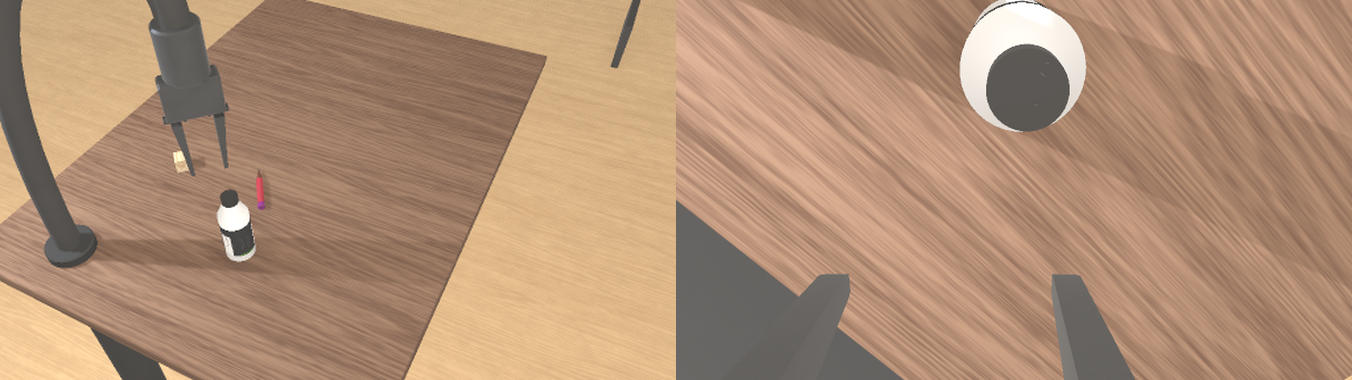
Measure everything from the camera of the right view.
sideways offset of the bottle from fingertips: right: 19 mm
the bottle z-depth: 188 mm
